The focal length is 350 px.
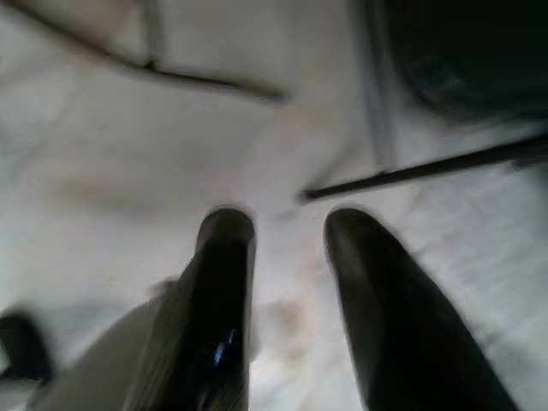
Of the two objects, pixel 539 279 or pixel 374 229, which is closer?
pixel 374 229

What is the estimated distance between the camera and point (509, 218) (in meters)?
0.783

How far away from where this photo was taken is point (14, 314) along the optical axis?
2.007ft

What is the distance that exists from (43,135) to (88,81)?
0.405ft

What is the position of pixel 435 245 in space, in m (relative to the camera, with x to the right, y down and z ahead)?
(0.343, 0.093, 0.735)

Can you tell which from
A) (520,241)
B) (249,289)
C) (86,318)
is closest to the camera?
(249,289)

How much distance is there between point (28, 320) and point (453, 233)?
0.848m

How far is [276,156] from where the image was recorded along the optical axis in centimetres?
62.9

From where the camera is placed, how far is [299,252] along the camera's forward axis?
0.639 metres

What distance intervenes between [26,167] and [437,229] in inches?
31.55

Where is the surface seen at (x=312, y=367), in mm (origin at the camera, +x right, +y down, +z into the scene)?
(73, 311, 647)

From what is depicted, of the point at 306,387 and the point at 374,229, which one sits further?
the point at 306,387

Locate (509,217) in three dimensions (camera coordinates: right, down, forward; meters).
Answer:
(0.534, 0.035, 0.783)

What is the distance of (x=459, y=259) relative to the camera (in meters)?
0.758

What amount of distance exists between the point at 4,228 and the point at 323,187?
0.566 meters

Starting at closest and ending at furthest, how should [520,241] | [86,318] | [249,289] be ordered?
1. [249,289]
2. [86,318]
3. [520,241]

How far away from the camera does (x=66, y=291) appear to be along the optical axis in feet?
2.011

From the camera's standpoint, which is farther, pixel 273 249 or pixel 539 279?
pixel 539 279

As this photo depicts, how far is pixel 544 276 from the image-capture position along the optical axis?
79.7 cm

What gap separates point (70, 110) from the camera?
23.85 inches

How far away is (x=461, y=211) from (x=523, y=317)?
0.304 meters

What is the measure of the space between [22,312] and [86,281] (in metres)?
0.126

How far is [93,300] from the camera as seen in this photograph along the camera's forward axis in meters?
0.616
